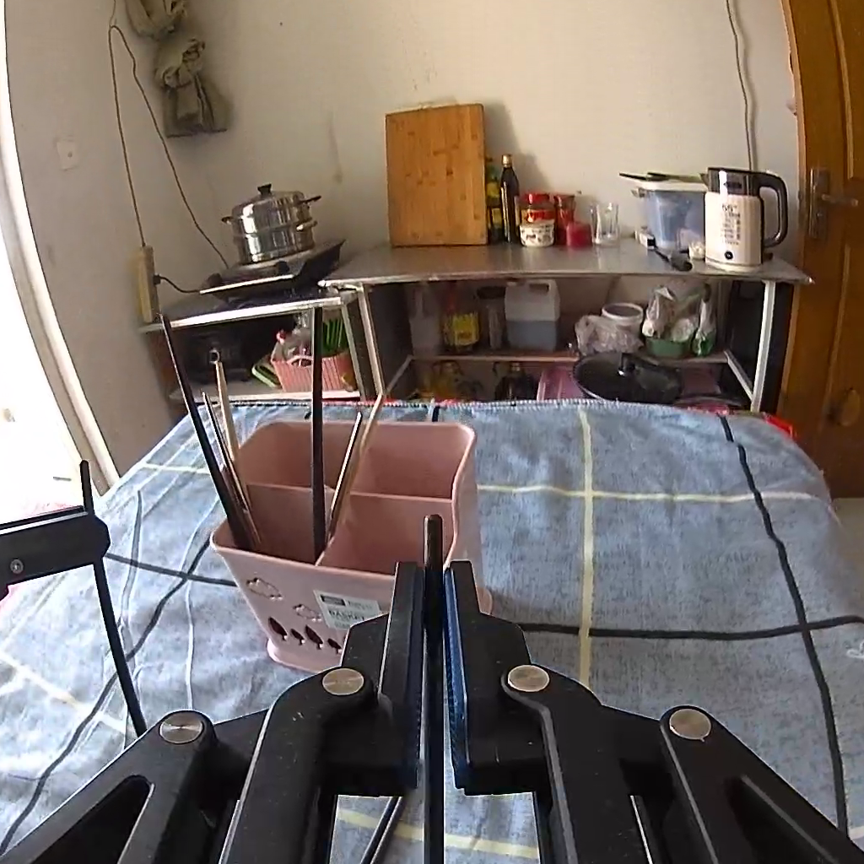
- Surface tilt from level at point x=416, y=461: 74°
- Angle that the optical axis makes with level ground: 30°
